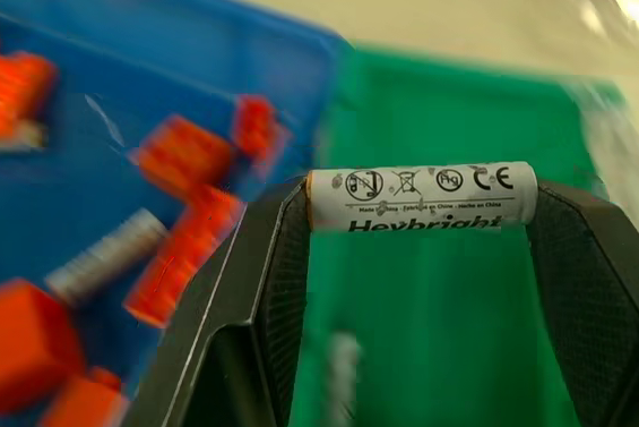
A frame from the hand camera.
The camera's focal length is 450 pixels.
### Not the length, the width: how wide is the white-labelled battery?
About 1.3 cm

### what is distance between the pale cylinder and the white-labelled battery
About 9.0 cm

### In terms of depth, which comes first from the camera: the white-labelled battery or the pale cylinder?
The white-labelled battery

### Compute the real length of the white-labelled battery.
About 4.6 cm

